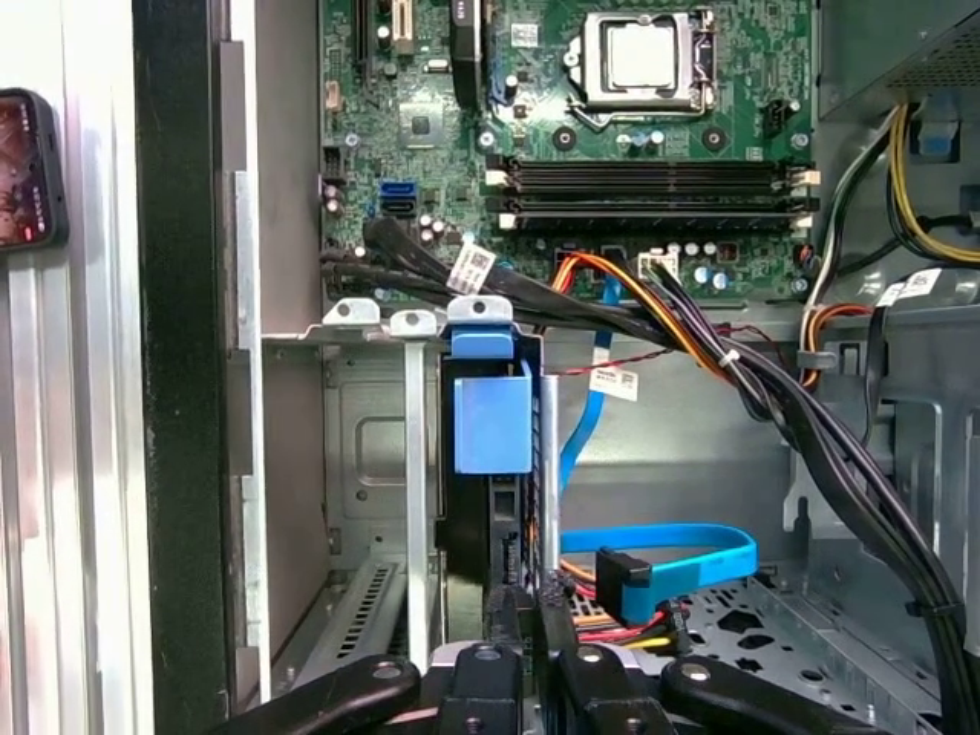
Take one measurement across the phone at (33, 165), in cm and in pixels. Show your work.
Real size ≈ 7.5 cm
Edge pixels: (33, 94), (33, 247)
Size in pixels = 247 - 94 = 153 px
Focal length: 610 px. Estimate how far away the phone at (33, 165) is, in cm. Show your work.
Distance from the camera = focal length · real size / size in pixels = 610 · 7.5 / 153 = 29.9 cm
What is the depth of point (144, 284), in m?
0.14
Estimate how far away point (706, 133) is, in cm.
29.9
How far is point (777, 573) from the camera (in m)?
0.32
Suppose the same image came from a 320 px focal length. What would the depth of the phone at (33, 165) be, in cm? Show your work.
Distance from the camera = focal length · real size / size in pixels = 320 · 7.5 / 153 = 15.7 cm
